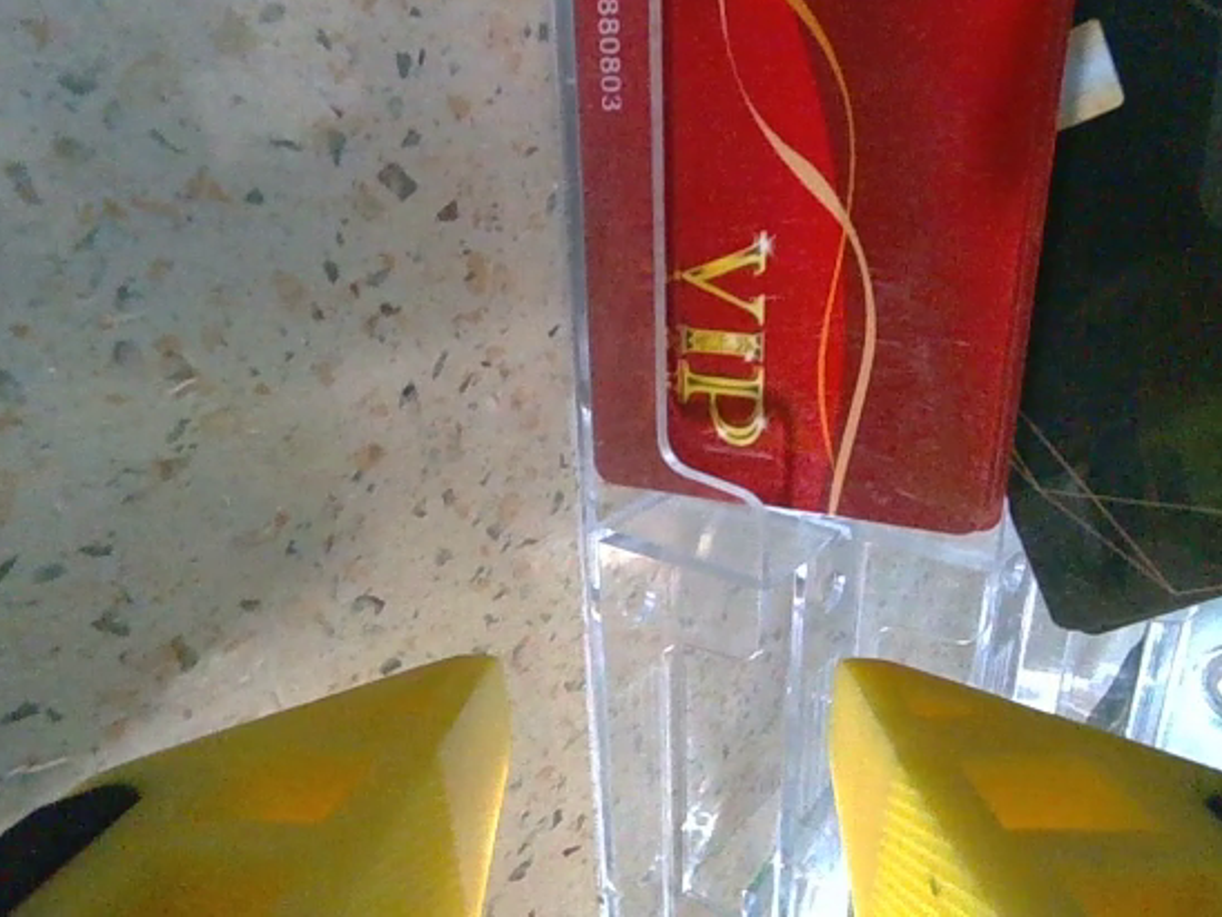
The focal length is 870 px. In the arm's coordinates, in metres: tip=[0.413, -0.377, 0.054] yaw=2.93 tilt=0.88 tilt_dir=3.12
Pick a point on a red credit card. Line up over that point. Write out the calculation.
Red credit card: at (857, 30)
Spot straight below the gripper: (450, 575)
Error right in the picture ≈ 0.034 m
Error up in the picture ≈ 0.069 m
Picture right, in the arm's axes = (cos(yaw), sin(yaw)) = (cos(2.93), sin(2.93)) = (-0.978, 0.210)
Picture up, in the arm's axes = (-sin(yaw), cos(yaw)) = (-0.210, -0.978)
Move = error right × picture right + error up × picture up = 0.034 × (-0.978, 0.210) + 0.069 × (-0.210, -0.978) = (-0.048, -0.060) m
Goal = tip + move = (0.413, -0.377) + (-0.048, -0.060) = (0.365, -0.437) m
Distance to move = √((-0.048)² + (-0.060)²) = 0.077 m
Already lined up (within 0.02 m)? 0.077 ≥ 0.02, so no
